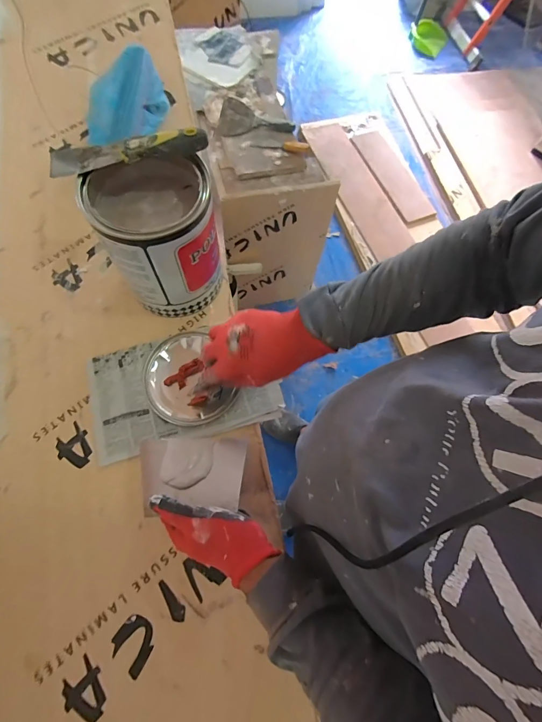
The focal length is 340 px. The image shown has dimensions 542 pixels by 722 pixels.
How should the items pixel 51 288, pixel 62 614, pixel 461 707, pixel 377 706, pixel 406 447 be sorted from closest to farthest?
1. pixel 461 707
2. pixel 406 447
3. pixel 377 706
4. pixel 62 614
5. pixel 51 288

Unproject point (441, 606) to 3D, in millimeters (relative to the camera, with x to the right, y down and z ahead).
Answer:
(92, 133, 187)

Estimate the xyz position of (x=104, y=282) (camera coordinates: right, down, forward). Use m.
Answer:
(-0.296, -0.140, 0.609)

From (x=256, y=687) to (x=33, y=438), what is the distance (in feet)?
1.503

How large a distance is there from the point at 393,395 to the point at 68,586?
1.615ft

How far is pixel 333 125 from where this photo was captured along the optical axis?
6.531ft

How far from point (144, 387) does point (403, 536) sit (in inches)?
17.17

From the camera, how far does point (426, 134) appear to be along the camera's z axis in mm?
2069

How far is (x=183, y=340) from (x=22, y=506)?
12.91 inches

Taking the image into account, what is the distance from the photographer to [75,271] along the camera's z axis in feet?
2.009

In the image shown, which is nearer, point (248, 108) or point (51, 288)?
point (51, 288)

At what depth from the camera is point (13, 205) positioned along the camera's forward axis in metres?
0.642

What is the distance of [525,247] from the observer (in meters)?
0.287

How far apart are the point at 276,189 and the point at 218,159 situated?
0.217 meters

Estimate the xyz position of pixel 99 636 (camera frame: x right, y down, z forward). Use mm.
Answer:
(-219, 352, 440)

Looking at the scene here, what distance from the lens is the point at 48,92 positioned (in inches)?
27.82

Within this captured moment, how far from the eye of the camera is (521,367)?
20.9cm

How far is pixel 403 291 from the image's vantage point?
363mm

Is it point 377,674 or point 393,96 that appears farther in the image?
point 393,96

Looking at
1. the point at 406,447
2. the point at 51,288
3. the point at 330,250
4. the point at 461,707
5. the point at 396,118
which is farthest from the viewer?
the point at 396,118

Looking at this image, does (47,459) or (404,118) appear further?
(404,118)

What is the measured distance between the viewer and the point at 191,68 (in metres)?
1.140

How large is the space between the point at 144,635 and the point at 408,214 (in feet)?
6.536
